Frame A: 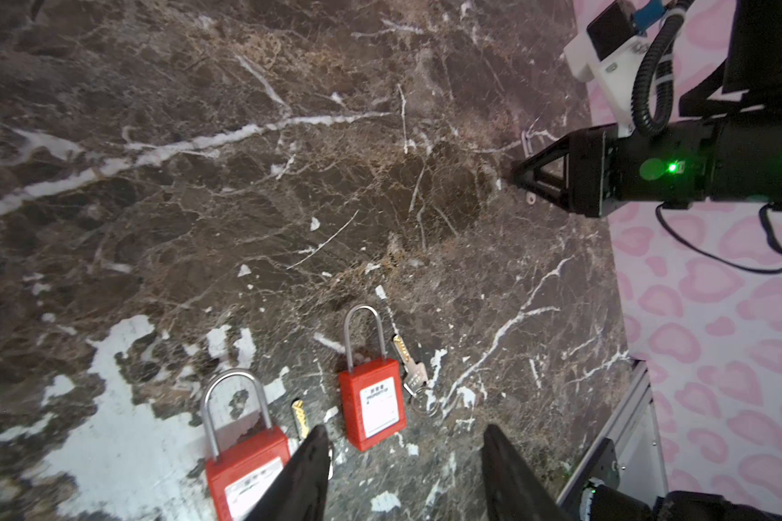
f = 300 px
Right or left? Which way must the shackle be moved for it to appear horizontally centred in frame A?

right

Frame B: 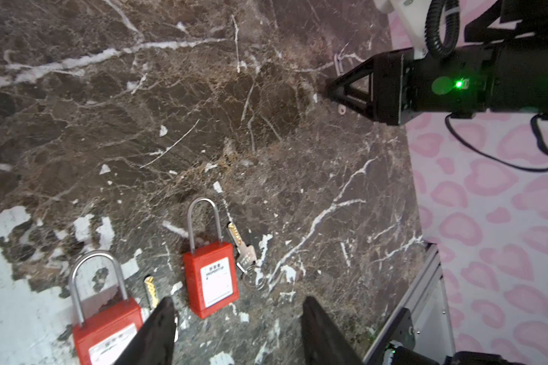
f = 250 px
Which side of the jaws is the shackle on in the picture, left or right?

left

